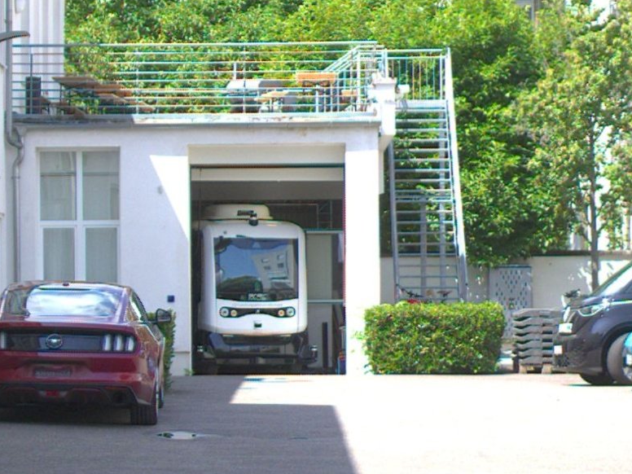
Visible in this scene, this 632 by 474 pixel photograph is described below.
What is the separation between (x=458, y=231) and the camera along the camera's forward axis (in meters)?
48.6

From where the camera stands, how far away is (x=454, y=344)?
4131 centimetres

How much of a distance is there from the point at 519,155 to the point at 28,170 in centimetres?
1361

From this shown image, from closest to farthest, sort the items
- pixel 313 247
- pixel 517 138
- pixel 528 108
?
pixel 313 247 < pixel 528 108 < pixel 517 138

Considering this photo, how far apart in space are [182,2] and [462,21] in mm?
20234

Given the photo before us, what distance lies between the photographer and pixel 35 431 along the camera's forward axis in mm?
24945

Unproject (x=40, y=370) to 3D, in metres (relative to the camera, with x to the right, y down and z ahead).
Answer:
(-2.59, 1.25, 26.19)

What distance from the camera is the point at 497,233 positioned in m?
54.2

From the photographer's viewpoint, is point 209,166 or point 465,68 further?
point 465,68

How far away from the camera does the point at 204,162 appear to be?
4337 cm

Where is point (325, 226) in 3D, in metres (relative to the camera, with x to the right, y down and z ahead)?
(0.19, -0.19, 54.59)

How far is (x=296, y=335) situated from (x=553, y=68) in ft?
41.2

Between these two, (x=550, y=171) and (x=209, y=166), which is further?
(x=550, y=171)

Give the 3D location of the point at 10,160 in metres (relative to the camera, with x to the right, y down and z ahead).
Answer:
(-4.14, -1.04, 37.75)

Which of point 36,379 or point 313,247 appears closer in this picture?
point 36,379

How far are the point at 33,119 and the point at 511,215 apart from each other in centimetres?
1340

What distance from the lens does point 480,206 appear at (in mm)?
53591

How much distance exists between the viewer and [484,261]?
54668 mm

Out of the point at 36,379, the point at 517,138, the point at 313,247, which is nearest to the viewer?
the point at 36,379

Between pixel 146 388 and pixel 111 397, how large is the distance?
1.40ft

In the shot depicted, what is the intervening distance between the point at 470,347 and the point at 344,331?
6.84 meters

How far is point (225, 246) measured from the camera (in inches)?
1771

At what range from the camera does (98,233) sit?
144 ft
